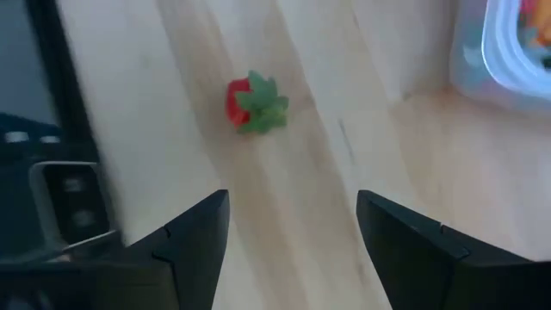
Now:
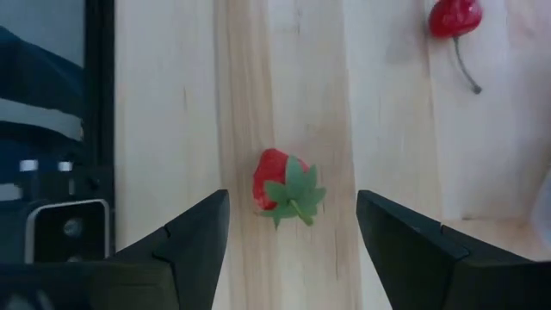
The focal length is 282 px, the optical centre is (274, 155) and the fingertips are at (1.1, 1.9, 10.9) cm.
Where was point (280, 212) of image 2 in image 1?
[254, 126]
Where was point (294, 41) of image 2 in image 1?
out of view
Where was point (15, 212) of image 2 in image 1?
[16, 161]
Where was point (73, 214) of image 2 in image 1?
[71, 174]
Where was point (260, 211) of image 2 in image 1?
[237, 128]
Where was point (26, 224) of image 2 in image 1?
[28, 175]
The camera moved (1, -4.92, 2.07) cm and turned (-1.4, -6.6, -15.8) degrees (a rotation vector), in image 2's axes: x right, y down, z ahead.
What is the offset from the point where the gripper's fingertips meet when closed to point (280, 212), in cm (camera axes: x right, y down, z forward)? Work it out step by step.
Match in image 1: (254, 126)
Lens distortion: small
Without the rotation = (254, 126) rotated by (1.4, 6.6, 15.8) degrees = (296, 119)
Parallax in y = 119 - 212 = -93 px
Pixels from centre = 119 - 155 = -36 px
Depth = (focal length * move down - pixels from centre * move ahead) / parallax = (282 * (-4.92) - (-36) * 2.07) / (-93) = (-1387.44 - (-74.52)) / (-93) = -1312.92 / (-93) = 14.1 cm
Right of the camera = (x - centre x) * depth / focal length = (280 - 274) * 14.1 / 282 = 0.3 cm
Down from the camera = (y - centre y) * depth / focal length = (212 - 155) * 14.1 / 282 = 2.8 cm
From the fingertips = (right, down, depth) - fingertips = (0.3, 2.8, 14.1) - (1.1, 1.9, 10.9) = (-0.8, 0.9, 3.2) cm
Would closing now pinch that exact spot? no
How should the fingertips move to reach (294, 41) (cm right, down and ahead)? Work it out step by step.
Match in image 1: out of view, so can't triangulate
Depth ~ 16.2 cm
Right of the camera = (x - centre x) * depth / focal length = (294 - 274) * 16.2 / 282 = 1.1 cm
Down from the camera = (y - centre y) * depth / focal length = (41 - 155) * 16.2 / 282 = -6.5 cm
From the fingertips = (right, down, depth) - fingertips = (1.1, -6.5, 16.2) - (1.1, 1.9, 10.9) = (0.0, -8.4, 5.3) cm
Would closing now pinch that exact spot? no
